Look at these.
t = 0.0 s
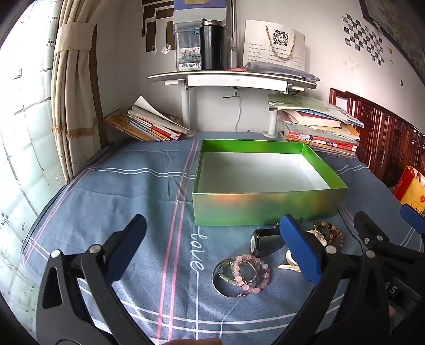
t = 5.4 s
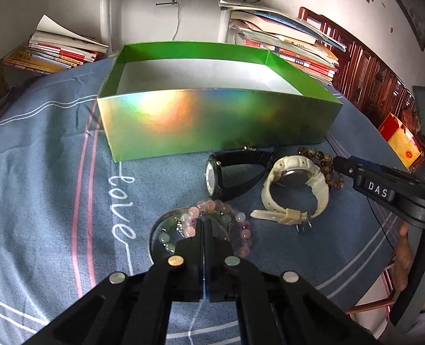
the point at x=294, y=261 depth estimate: 13.5 cm
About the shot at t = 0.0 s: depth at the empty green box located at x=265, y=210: 23.7 cm
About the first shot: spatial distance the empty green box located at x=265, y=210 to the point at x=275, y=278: 10.8 cm
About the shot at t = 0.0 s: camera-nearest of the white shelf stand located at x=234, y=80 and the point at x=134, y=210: The point at x=134, y=210
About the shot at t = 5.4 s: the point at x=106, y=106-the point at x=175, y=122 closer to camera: The point at x=106, y=106
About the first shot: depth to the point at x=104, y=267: 5.6 cm
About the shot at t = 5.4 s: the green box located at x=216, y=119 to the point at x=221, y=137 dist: 2.4 cm
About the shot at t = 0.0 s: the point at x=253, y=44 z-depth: 41.7 cm
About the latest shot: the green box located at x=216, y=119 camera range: 16.4 cm
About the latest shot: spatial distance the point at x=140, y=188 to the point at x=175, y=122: 6.6 cm
